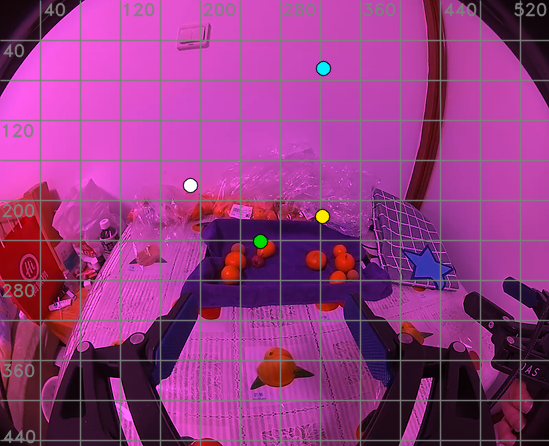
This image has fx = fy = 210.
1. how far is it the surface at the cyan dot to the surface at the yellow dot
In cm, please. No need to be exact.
43 centimetres
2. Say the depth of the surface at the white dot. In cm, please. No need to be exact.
60 centimetres
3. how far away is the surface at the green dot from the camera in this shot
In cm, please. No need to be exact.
48 centimetres
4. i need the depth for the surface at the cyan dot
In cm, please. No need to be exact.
44 centimetres
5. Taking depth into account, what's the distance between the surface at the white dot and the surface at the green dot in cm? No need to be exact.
31 centimetres
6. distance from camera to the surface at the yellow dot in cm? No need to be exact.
52 centimetres
